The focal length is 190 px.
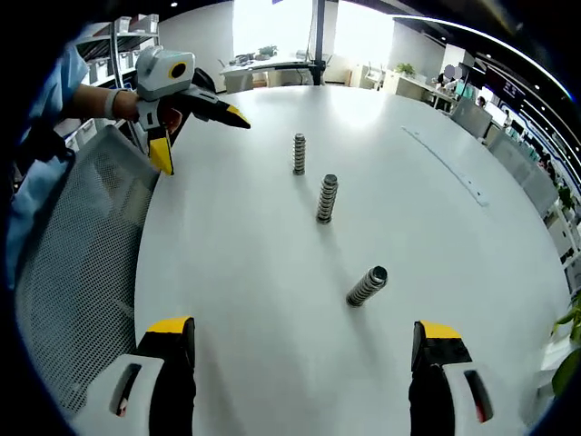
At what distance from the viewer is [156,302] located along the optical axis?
14.9 cm

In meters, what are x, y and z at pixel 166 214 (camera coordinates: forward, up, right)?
(0.215, 0.022, -0.179)

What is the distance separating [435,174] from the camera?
0.952 feet

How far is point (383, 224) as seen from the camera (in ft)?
0.705

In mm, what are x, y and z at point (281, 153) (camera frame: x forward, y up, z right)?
(292, 125, -28)

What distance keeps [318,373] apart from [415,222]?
0.209 metres

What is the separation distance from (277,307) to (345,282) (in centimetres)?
6.7

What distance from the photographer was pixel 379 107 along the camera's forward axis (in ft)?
1.627

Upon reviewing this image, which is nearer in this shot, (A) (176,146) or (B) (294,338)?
(B) (294,338)

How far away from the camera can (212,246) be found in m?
0.191

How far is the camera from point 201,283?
166 millimetres

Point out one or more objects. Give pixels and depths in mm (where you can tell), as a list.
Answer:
- mesh chair (67, 273)
- leaning spring (366, 284): 129 mm

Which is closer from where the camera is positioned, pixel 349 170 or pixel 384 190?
pixel 384 190

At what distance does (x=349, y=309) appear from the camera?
0.520 ft

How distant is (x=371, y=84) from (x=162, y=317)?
4.936 m

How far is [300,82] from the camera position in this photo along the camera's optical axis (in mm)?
2102

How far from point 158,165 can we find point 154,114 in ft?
0.220
